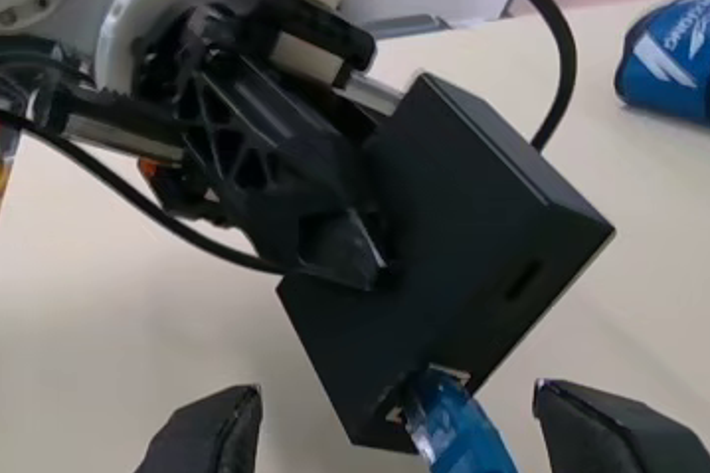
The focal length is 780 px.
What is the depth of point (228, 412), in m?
0.089
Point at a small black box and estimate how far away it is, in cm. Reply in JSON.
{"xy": [491, 238], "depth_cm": 12.1}
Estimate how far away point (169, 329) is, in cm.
34.4
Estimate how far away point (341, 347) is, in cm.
14.3
